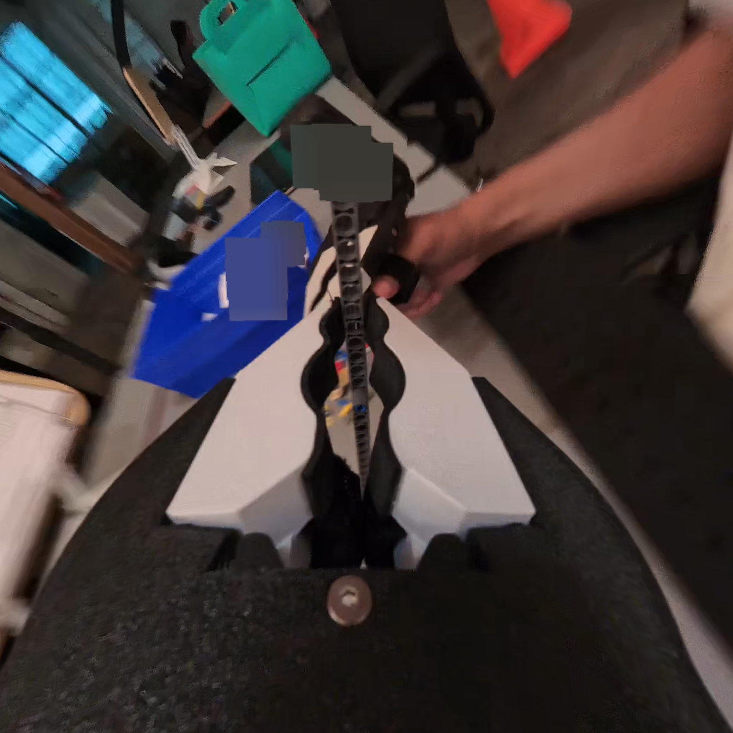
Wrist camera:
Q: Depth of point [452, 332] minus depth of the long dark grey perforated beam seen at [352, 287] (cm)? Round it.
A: ~25 cm
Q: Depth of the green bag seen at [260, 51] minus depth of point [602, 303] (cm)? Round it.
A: ~69 cm
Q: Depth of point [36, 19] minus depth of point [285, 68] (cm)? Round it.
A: ~331 cm
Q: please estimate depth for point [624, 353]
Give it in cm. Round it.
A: ~26 cm
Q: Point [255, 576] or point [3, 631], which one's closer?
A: point [255, 576]
